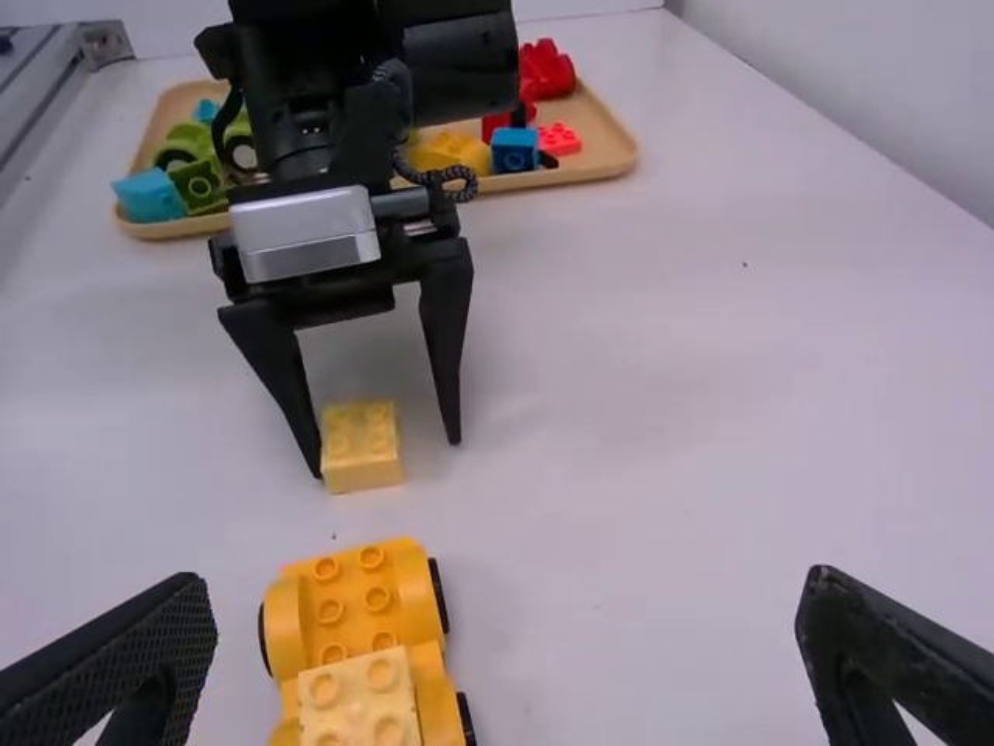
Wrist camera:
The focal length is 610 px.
Which direction along the image's vertical axis must the gripper shift to point at the blue block at pixel <146, 195>? Answer in JSON.

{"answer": "up"}

Say the move that gets the fingers lined up with the wooden tray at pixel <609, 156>. Use metres. Answer in JSON. Count right and up as positive.

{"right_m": 0.082, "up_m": 0.023}

Could you work out how far sideways the hand has to go to line up with the blue block at pixel <146, 195>, in metres? Answer in JSON. Positive means right.

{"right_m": -0.226}

Robot self-check: advance 0.3 meters in gripper direction; still short of the wooden tray? Answer in JSON.

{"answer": true}

